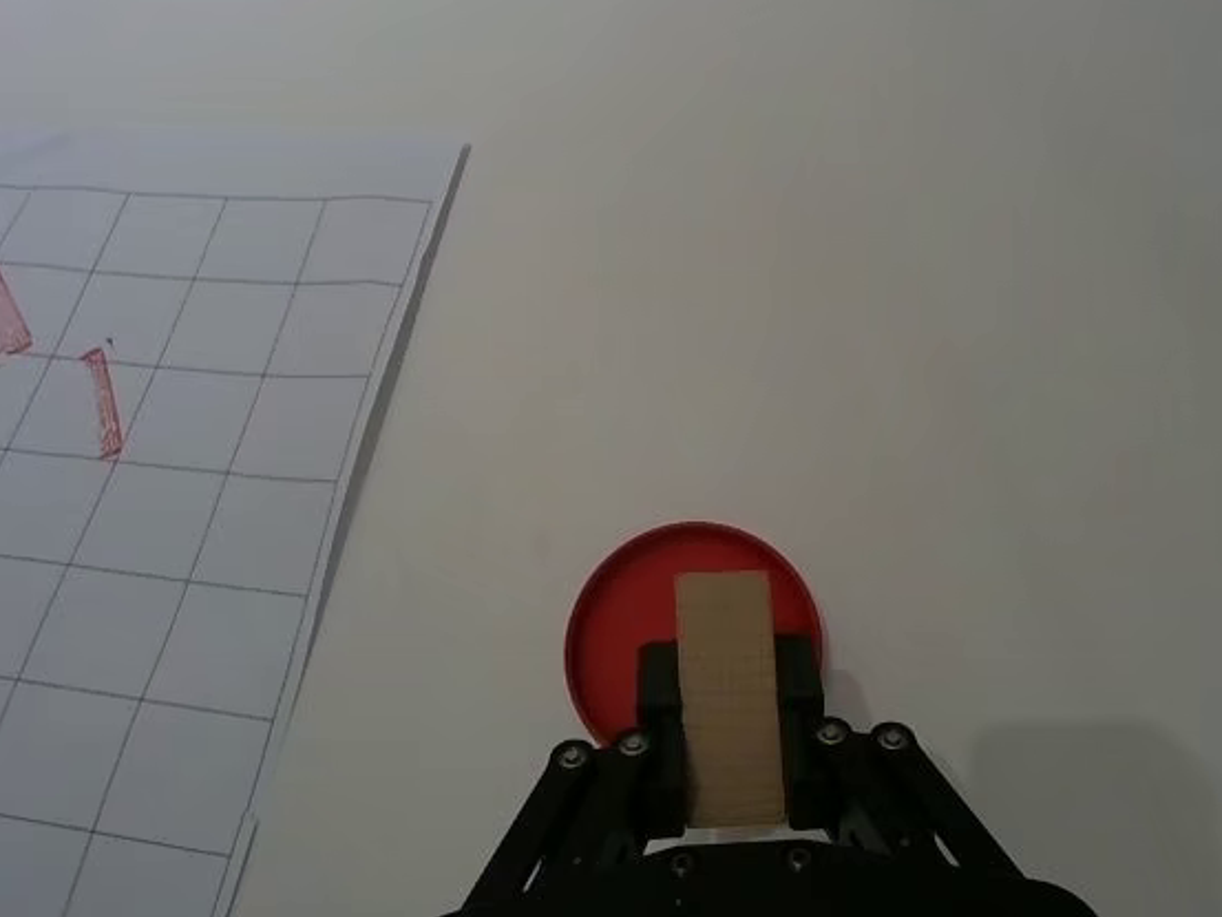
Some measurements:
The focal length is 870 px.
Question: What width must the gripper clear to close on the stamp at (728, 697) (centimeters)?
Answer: Best guess: 1.7 cm.

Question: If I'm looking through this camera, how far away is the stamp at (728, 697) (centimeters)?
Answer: Around 16.0 cm.

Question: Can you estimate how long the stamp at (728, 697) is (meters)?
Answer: I make the stamp at (728, 697) about 0.046 m.

